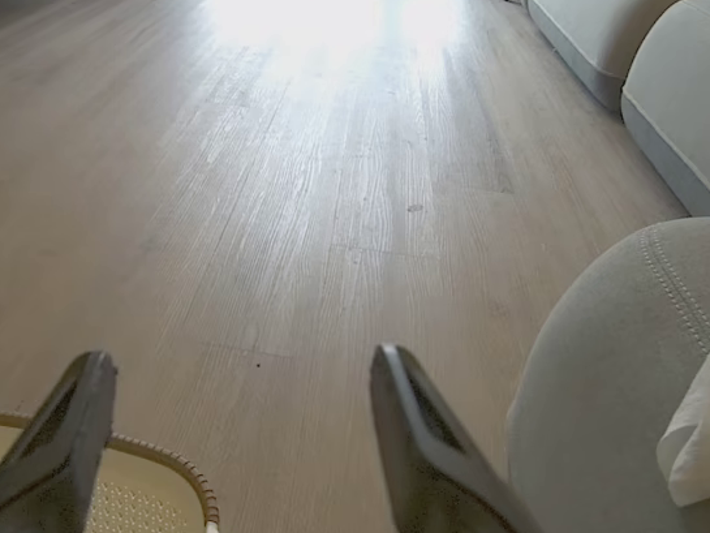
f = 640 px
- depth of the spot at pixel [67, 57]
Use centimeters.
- Somewhere near 174.2 cm.
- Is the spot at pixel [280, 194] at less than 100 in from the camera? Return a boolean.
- true
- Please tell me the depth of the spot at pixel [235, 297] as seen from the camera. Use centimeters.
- That's 92.9 cm.
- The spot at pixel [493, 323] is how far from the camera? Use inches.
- Maybe 38.1 in.
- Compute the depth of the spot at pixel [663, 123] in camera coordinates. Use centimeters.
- 139.9 cm, roughly.
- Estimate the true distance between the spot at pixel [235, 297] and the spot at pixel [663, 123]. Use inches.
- Close to 38.1 in.
